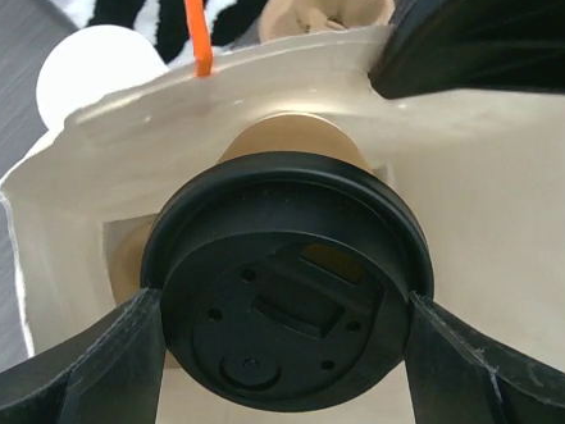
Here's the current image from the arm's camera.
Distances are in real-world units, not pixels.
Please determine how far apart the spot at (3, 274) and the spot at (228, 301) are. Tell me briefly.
41.7 centimetres or so.
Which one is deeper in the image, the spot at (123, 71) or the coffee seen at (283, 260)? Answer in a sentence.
The spot at (123, 71) is the more distant one.
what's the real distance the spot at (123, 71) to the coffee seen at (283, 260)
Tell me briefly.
Roughly 26.4 centimetres in a straight line.
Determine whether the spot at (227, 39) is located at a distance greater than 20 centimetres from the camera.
Yep.
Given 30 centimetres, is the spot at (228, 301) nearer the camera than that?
Yep.
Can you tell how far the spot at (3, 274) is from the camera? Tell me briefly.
Depth: 47.0 centimetres.
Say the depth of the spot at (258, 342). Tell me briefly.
About 14.1 centimetres from the camera.
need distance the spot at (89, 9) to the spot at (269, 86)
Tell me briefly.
Estimated: 34.5 centimetres.
